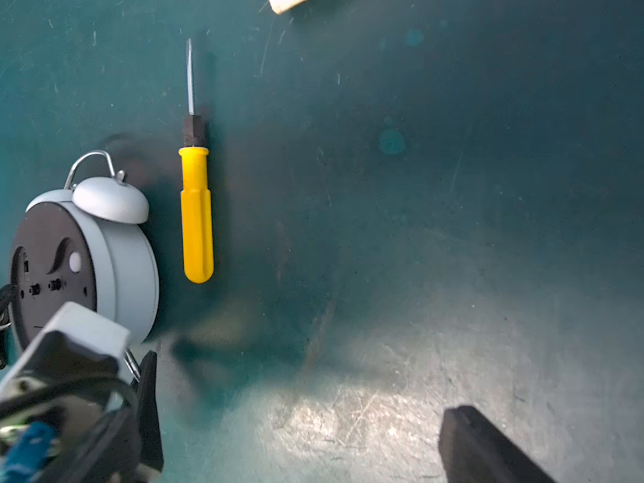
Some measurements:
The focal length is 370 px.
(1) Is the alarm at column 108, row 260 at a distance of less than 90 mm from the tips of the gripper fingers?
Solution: No
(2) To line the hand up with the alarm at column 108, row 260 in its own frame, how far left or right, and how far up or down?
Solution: Left 111 mm / down 36 mm
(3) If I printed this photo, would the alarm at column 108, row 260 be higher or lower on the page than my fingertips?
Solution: Higher
